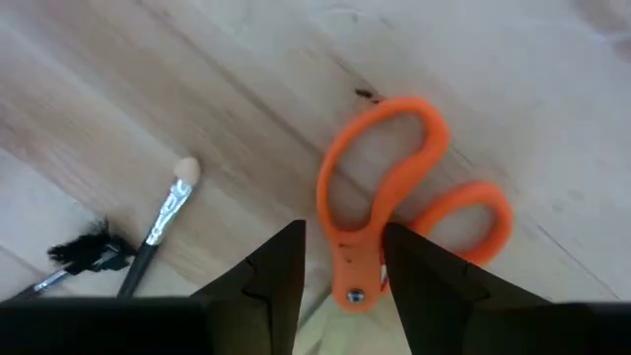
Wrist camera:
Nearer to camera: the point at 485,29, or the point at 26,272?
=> point at 485,29
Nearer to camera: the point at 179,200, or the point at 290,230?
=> point at 290,230
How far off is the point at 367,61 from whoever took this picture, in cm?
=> 9.5
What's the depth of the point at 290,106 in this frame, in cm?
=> 10.2
